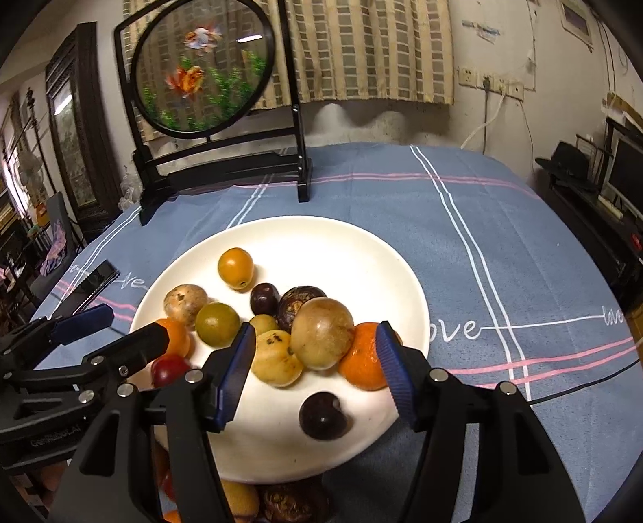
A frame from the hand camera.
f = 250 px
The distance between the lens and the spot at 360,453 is 12.1 centimeters.
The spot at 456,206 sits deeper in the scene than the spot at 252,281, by 5.8 centimeters.
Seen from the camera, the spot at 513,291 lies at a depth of 19.0 centimeters.
